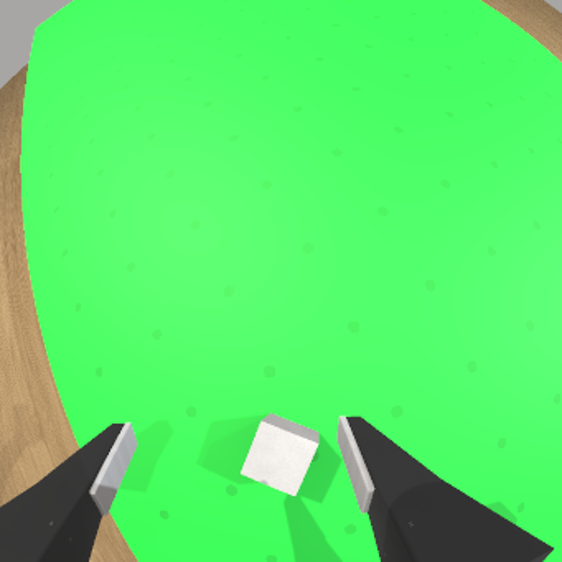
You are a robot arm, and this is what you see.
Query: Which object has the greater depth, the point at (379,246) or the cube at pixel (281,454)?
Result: point at (379,246)
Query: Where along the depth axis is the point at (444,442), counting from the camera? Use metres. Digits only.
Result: 0.160
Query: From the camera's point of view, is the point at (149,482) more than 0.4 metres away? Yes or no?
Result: No.
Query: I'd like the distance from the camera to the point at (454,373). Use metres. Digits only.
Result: 0.172
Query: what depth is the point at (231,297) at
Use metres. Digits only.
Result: 0.204
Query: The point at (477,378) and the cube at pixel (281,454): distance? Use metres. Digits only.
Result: 0.133
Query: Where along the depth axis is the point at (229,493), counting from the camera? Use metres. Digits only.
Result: 0.167
